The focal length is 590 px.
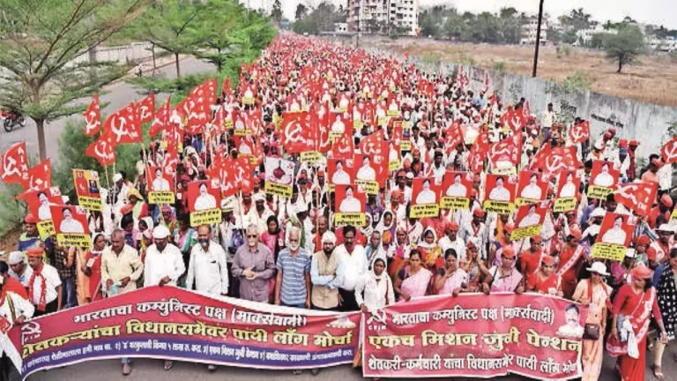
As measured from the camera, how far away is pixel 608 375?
614 centimetres

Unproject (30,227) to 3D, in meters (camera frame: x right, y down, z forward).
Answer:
(-3.42, 0.41, 6.53)

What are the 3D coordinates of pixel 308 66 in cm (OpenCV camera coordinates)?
(-141, -576, 2741)

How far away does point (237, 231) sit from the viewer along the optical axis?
7.36 meters

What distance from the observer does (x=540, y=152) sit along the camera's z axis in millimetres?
10648

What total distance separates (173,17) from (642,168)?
1534 cm

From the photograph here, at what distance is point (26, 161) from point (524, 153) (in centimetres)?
895

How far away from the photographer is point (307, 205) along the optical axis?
8.39 metres

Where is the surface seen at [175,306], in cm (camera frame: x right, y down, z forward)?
(-161, 115, 584)

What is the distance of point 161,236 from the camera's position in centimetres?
595

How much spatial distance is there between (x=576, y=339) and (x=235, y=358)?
3.36m

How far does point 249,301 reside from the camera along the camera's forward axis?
5.97m

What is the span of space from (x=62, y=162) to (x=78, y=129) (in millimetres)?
756

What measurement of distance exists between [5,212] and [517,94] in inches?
736

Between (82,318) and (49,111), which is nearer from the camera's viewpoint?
(82,318)

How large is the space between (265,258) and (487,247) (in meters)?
3.14

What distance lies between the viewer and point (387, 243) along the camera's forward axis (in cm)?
686

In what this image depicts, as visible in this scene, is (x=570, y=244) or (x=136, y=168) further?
(x=136, y=168)

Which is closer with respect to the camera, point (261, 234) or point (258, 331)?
point (258, 331)

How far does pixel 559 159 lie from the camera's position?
357 inches

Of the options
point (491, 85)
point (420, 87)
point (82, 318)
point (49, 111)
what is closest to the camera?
point (82, 318)

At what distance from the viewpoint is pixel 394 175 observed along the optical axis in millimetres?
10258

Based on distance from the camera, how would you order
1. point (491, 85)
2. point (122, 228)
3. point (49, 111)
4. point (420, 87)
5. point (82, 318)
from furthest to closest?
point (491, 85) > point (420, 87) > point (49, 111) > point (122, 228) > point (82, 318)
